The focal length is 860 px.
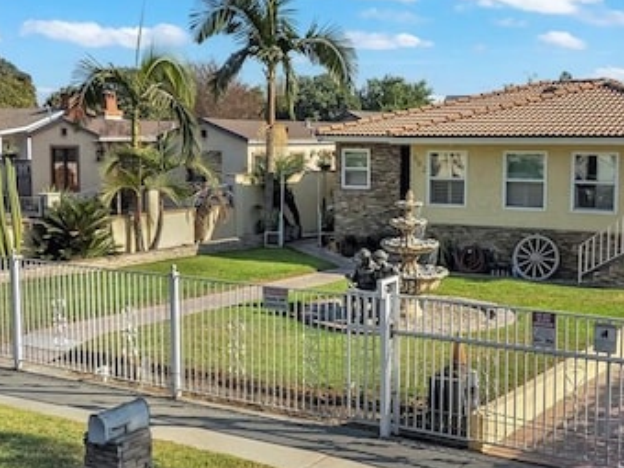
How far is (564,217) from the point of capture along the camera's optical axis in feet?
63.3

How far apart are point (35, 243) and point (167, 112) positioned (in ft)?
14.5

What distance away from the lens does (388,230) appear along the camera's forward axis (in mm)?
22377

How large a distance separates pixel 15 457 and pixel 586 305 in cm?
1062

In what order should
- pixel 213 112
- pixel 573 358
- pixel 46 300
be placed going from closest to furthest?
pixel 573 358 < pixel 46 300 < pixel 213 112

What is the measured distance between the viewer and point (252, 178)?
25066 mm

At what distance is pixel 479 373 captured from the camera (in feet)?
27.3

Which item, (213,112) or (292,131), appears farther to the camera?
(213,112)

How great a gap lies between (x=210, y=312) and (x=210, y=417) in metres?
1.21

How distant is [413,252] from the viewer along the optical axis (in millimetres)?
13204

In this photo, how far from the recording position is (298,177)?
25.9 meters

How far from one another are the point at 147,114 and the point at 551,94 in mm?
10353

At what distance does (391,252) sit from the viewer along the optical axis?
1339 centimetres

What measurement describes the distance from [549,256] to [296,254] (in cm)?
674

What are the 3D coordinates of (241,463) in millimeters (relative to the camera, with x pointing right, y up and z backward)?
(-592, -1932, -7328)

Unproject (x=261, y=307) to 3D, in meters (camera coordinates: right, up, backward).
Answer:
(-0.54, -0.79, -9.34)

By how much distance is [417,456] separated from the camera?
7.61 m

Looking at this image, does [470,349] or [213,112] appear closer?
[470,349]

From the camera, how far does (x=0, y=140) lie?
3637 centimetres

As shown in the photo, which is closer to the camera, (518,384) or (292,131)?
(518,384)

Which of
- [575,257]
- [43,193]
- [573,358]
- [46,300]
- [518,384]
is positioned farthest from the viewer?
[43,193]

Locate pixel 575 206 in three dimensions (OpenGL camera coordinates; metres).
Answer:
(5.93, 0.62, -19.17)

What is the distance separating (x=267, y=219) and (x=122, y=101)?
223 inches
